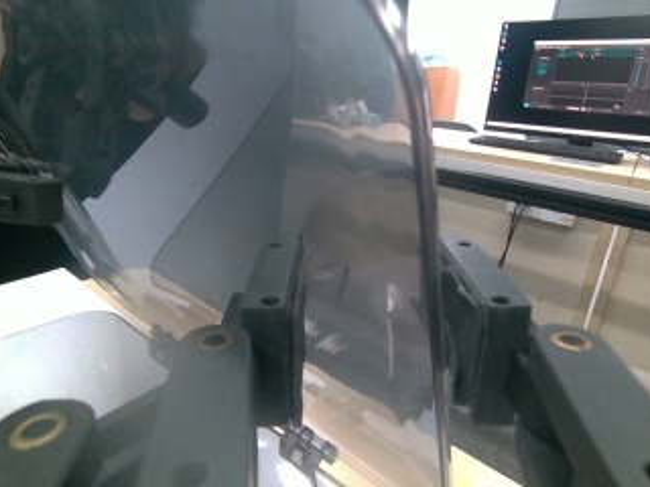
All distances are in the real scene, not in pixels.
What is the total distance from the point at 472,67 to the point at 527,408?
4277mm

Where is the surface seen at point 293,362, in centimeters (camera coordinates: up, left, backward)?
(-2.0, 0.5, -7.5)

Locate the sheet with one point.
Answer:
(364,252)

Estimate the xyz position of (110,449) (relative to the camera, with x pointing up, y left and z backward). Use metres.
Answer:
(-0.027, 0.028, -0.057)

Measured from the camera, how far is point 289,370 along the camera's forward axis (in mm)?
75

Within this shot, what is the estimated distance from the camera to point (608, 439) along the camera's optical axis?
4.9 cm

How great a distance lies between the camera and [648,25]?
3.960 feet

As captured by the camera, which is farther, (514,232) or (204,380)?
(514,232)

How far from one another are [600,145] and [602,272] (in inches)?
18.86

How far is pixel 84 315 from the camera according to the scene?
0.260m

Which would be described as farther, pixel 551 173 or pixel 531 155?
pixel 531 155

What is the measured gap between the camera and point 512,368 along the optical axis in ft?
0.239

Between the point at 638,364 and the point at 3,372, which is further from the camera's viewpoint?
the point at 638,364

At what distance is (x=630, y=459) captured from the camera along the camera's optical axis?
1.81 inches

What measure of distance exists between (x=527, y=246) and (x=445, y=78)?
10.220 feet

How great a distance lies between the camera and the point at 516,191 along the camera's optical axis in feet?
2.858

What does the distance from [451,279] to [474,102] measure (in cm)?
423.6

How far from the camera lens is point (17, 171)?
23.8 cm
